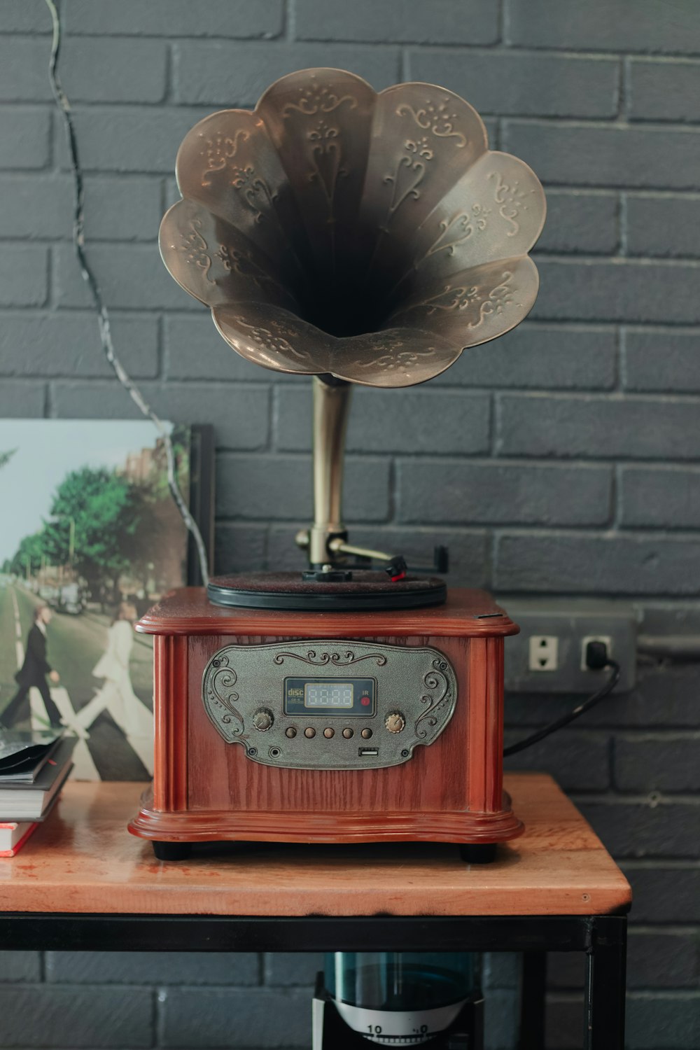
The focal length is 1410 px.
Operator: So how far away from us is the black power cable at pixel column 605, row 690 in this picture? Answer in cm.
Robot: Roughly 165.4 cm
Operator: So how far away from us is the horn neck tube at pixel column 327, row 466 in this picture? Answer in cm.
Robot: Roughly 151.7 cm
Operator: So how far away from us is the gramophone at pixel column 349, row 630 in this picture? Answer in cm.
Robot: Roughly 135.5 cm
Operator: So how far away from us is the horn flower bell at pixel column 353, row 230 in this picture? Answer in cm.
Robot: Roughly 150.4 cm
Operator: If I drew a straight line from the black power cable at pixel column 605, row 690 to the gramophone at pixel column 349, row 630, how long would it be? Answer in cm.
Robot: Roughly 43.4 cm
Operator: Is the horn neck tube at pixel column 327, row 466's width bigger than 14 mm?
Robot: Yes
